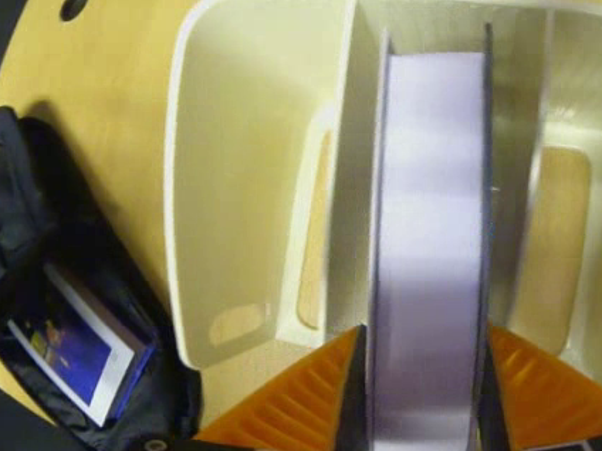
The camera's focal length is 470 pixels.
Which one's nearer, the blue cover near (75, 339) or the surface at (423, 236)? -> The surface at (423, 236)
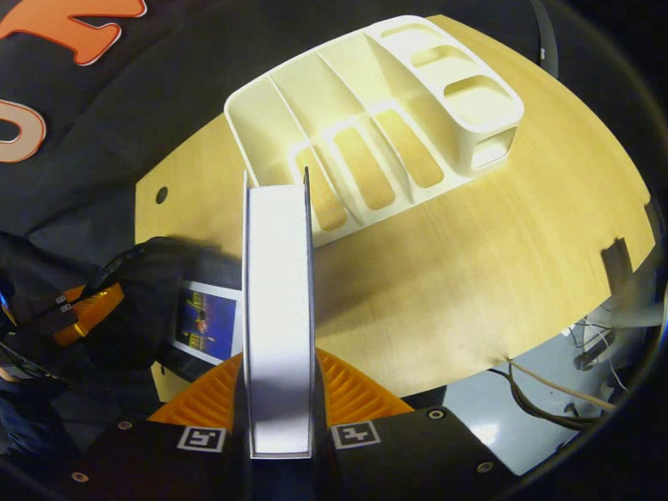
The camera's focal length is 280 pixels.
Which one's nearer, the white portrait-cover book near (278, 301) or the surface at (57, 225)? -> The white portrait-cover book near (278, 301)
